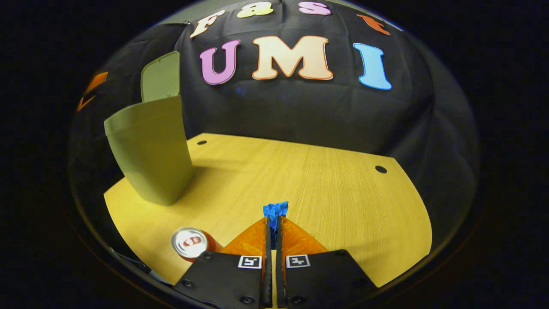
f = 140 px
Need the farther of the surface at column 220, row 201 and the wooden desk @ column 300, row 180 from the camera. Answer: The wooden desk @ column 300, row 180 is the more distant one.
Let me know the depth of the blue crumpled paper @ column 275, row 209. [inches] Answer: It's 5.6 in away.
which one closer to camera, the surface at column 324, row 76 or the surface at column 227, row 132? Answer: The closer one is the surface at column 324, row 76.
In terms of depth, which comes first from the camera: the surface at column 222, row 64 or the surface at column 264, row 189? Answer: The surface at column 264, row 189.
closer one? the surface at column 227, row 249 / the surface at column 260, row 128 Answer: The surface at column 227, row 249, it seems.
